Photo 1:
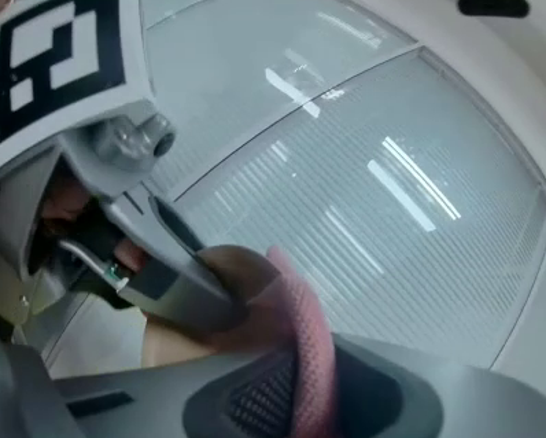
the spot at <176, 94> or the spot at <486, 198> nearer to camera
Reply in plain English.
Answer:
The spot at <486, 198>, it seems.
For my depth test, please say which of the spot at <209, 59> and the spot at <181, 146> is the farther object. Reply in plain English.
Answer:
I think the spot at <209, 59>.
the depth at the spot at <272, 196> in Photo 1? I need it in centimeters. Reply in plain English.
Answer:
It's 55.5 cm away.
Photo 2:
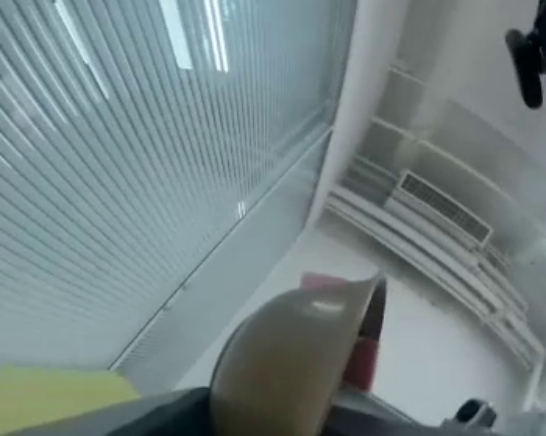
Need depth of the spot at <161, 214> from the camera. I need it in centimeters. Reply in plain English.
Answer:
Approximately 55.1 cm.
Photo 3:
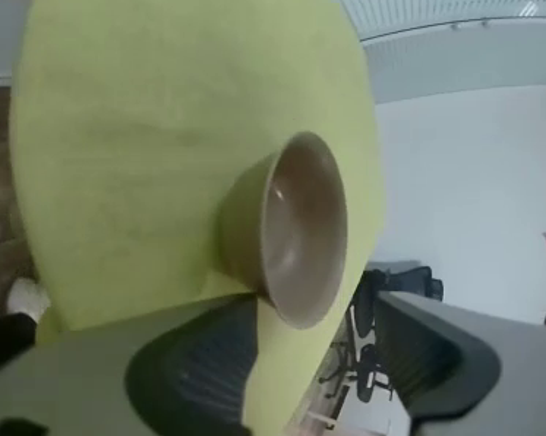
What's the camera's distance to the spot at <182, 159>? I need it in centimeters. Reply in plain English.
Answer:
Depth: 12.5 cm.
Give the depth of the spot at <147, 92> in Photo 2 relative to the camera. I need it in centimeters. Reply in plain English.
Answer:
Its depth is about 37.7 cm.
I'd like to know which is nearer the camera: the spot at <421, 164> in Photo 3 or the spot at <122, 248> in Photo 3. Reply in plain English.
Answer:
It's the spot at <122, 248> in Photo 3.
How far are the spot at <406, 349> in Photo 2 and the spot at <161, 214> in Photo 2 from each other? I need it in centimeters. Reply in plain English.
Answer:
Around 217.3 cm.
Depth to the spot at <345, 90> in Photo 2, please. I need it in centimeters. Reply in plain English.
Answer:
116.5 cm.
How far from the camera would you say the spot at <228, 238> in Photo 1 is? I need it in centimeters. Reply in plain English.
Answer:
Its depth is about 54.0 cm.
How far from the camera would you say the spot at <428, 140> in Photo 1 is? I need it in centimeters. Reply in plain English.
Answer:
Somewhere near 55.7 cm.
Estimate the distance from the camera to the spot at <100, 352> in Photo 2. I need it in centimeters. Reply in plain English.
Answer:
Roughly 51.3 cm.
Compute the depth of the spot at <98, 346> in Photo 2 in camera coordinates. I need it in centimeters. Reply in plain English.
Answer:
Somewhere near 50.2 cm.
